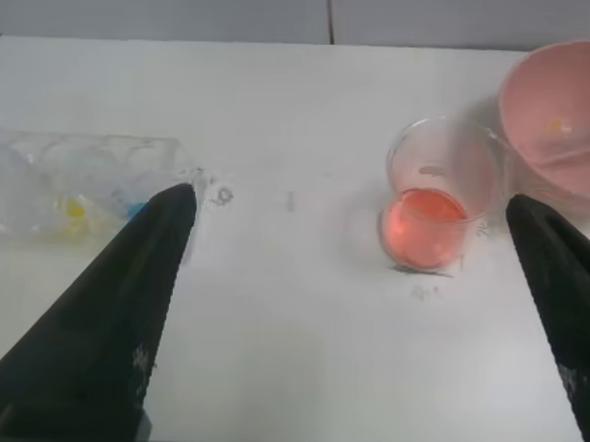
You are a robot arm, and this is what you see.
Q: Please determine how far apart the spot at x=378, y=3 and the spot at x=339, y=239 are. Use inches.
A: 9.2 inches
Q: Which of these two is further from the camera: the spot at x=581, y=288, the spot at x=375, y=184?
A: the spot at x=375, y=184
Q: So how far away from us is the spot at x=378, y=3 in this picture (inches)?
A: 16.1 inches
Q: Say the depth of the spot at x=339, y=239. Use inches.
A: 14.6 inches
Q: I want to know how far the spot at x=581, y=288 is from the spot at x=329, y=221. Use inches.
A: 11.8 inches
Q: i need the depth for the spot at x=329, y=221
Use inches.
A: 14.9 inches
